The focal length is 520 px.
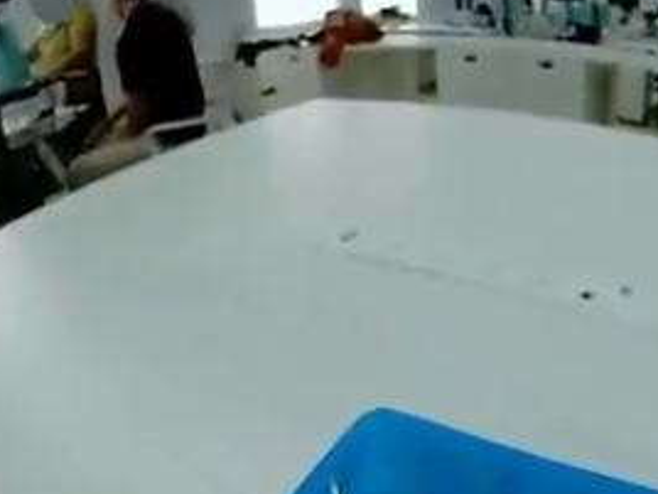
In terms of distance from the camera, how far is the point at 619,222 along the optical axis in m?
0.42

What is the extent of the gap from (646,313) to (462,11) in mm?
6339

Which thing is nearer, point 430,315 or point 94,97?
point 430,315

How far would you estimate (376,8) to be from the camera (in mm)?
5610

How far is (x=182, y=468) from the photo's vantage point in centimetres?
22.4

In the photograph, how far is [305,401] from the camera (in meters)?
0.26

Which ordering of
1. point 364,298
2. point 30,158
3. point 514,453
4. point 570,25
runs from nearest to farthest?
point 514,453 → point 364,298 → point 30,158 → point 570,25

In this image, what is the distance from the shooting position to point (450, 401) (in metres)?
0.25

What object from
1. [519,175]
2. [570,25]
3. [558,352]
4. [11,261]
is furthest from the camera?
[570,25]

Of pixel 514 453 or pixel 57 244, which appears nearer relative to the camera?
pixel 514 453

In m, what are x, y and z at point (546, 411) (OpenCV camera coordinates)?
(0.109, 0.080, 0.233)

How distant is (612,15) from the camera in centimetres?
453.3

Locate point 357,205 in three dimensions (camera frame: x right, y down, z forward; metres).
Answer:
(0.027, -0.041, 0.505)

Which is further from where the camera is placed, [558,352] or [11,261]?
[11,261]

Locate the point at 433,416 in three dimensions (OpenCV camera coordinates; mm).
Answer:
(51, 82, 241)

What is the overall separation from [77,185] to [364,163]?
1632 mm

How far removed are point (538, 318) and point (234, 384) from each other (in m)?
0.19

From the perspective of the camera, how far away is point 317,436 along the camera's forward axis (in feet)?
0.78

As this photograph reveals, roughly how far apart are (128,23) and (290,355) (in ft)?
6.18

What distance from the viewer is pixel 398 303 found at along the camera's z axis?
0.34 m

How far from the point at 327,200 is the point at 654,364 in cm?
34.9

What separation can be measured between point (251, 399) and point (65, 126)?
208.5 centimetres

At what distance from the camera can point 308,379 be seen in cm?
27.6
